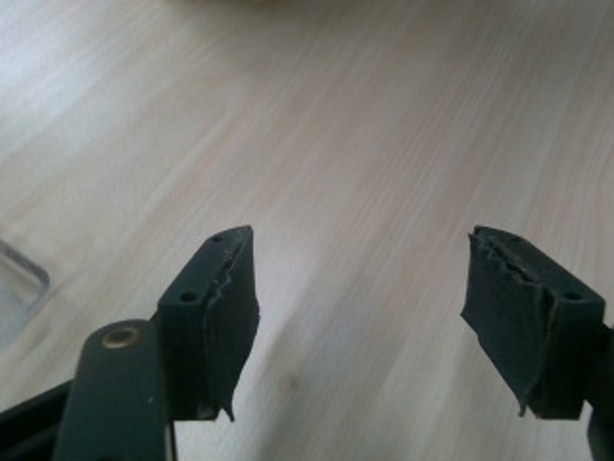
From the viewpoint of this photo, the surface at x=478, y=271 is 8.7 centimeters away.
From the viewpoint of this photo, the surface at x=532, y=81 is 17.7 centimeters away.
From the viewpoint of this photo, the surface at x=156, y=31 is 20.0 centimeters away.
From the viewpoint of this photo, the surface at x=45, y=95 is 18.4 centimeters away.
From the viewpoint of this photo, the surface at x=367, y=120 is 17.0 centimeters away.
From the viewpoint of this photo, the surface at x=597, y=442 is 6.2 centimeters away.
